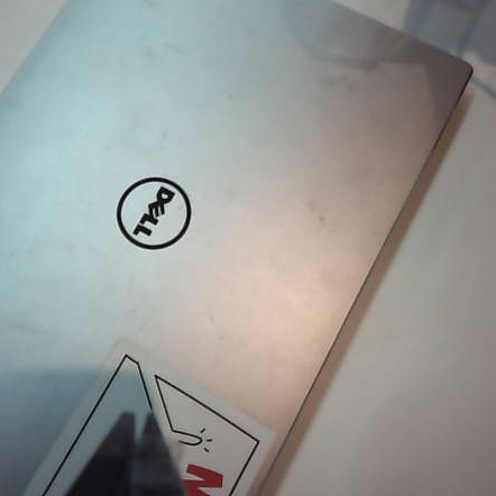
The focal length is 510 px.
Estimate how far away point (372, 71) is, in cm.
28.7
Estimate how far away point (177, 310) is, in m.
0.261
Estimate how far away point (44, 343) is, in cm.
26.0
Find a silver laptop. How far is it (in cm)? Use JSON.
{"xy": [182, 186], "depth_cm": 27.6}
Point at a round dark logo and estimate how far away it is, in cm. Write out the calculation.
Position in the image: (154, 207)
Edge pixels: (117, 213), (190, 213)
Span in the image = 190 - 117 = 73 px
Actual span ≈ 3.9 cm
Depth = focal length * actual span / span in the image = 510 * 3.9 / 73 = 27.2 cm
